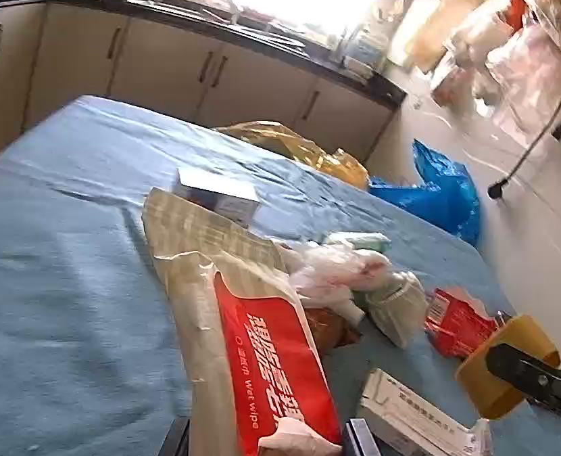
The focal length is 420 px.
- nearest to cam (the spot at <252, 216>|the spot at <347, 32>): spot at <252, 216>
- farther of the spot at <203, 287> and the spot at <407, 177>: spot at <407, 177>
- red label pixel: <261, 386>
